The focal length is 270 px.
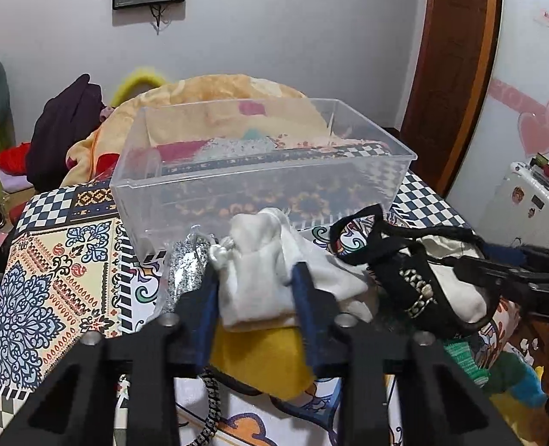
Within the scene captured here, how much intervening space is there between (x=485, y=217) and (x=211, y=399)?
146.9 cm

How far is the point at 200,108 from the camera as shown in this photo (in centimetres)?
27.2

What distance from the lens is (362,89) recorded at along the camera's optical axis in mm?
1836

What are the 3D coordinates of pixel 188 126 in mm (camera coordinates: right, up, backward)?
(-99, 111, -280)

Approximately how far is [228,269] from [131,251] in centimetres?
14.1

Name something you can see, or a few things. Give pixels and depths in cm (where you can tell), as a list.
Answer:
- yellow cloth (258, 360): 10.3 cm
- clear plastic box (258, 167)
- black braided band (214, 399)
- white drawstring pouch (271, 270): 10.9 cm
- silver glitter pouch (185, 270): 13.7 cm

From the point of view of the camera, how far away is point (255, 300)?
9.9 cm

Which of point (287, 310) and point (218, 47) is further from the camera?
point (218, 47)

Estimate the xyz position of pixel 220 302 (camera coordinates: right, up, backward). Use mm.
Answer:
(-21, -32, -101)

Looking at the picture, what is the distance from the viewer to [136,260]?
19.6cm

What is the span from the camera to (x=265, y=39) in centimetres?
132.7

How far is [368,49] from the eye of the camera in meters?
1.606

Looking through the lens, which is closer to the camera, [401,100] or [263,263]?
[263,263]

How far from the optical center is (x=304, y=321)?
88 mm

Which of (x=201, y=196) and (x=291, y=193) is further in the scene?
(x=291, y=193)

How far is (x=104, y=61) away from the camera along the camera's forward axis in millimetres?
1027

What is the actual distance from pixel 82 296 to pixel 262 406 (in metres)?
0.154

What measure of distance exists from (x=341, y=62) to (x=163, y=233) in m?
1.927
